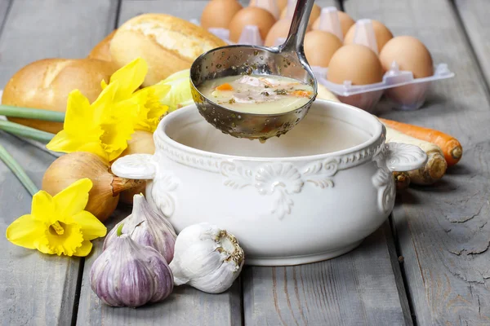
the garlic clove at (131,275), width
Probably around 52 mm.
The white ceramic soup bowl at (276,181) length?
Looks like 210 mm.
